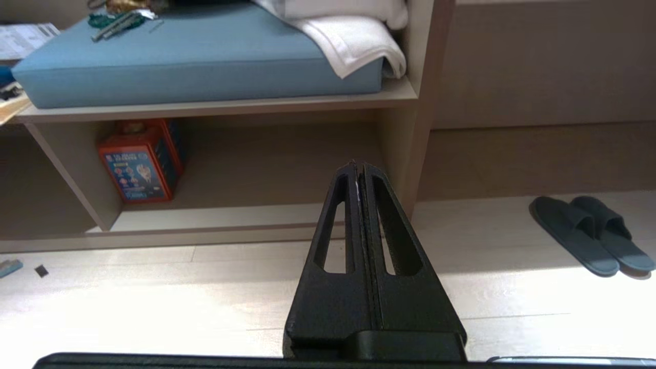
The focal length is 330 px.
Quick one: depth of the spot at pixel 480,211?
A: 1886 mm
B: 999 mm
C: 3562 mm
B
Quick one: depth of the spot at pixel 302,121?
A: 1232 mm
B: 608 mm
A
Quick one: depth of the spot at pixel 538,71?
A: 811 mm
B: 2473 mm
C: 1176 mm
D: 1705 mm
C
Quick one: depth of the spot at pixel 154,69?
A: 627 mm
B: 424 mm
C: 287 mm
A
